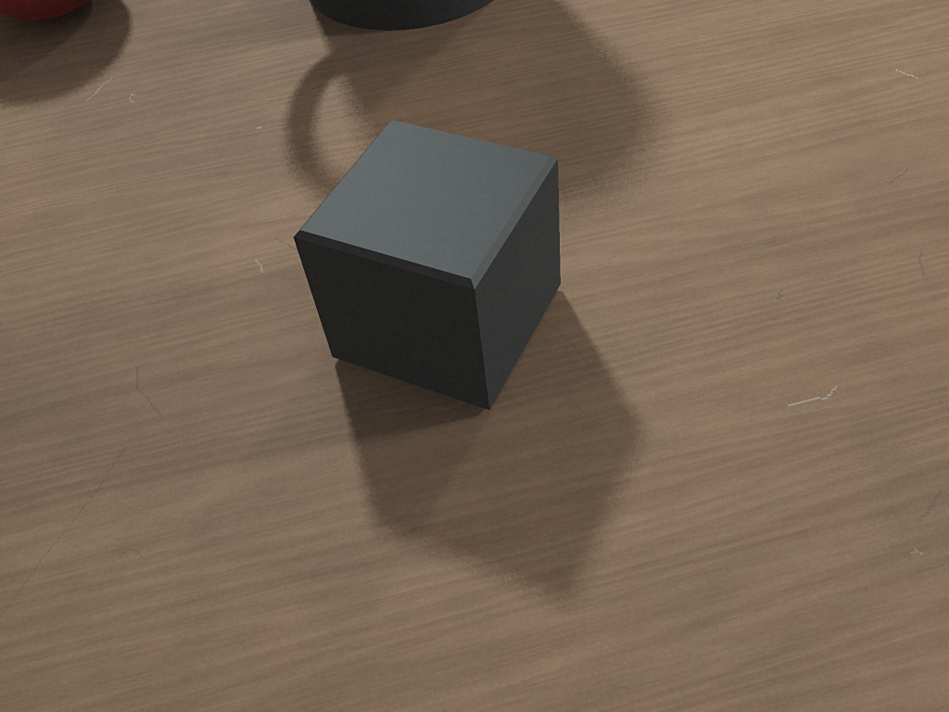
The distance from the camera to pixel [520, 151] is 22.8 cm.
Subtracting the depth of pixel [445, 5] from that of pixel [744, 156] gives -6.0 cm.
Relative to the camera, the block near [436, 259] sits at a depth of 20.6 cm.
